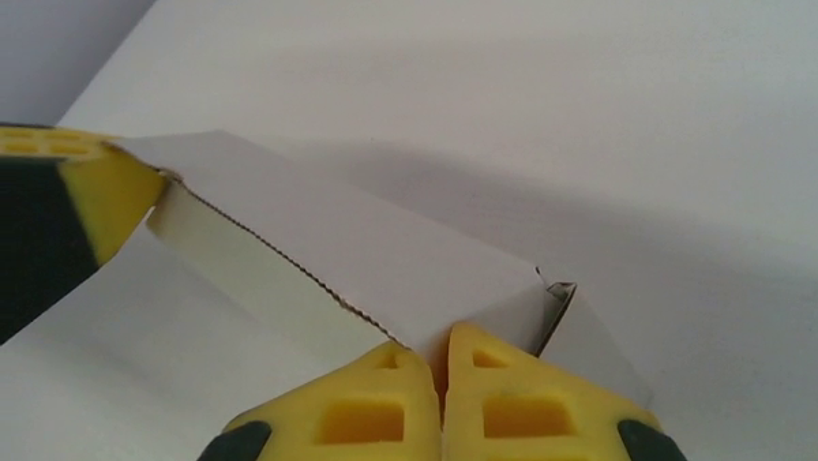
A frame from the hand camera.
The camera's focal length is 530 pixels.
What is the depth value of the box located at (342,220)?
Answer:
about 139 mm
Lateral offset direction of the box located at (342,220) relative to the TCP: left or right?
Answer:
left
